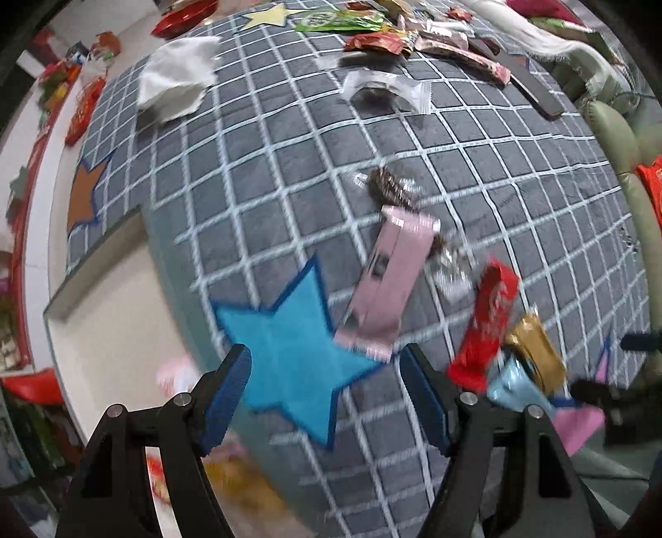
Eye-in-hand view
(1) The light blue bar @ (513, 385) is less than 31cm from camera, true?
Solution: yep
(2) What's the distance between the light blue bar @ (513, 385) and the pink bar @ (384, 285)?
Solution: 12.7cm
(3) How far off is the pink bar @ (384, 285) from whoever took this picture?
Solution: 15.7cm
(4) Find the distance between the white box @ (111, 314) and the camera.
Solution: 17.1cm
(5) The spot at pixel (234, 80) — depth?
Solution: 19.4cm
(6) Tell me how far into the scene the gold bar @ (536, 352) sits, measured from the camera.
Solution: 13.9cm
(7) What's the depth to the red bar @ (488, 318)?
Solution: 14.1cm
